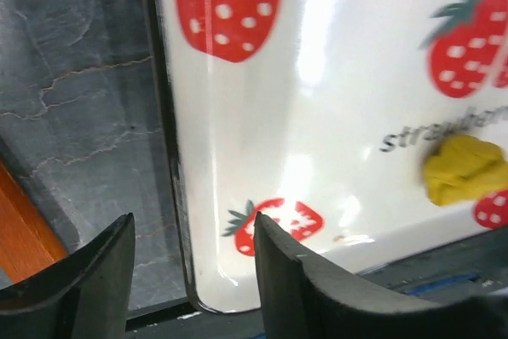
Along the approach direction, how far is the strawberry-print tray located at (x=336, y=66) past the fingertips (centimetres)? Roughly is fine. 6
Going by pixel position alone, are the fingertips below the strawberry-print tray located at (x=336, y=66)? yes
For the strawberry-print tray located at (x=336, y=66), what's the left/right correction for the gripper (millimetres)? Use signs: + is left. -64
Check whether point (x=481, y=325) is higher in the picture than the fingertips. no
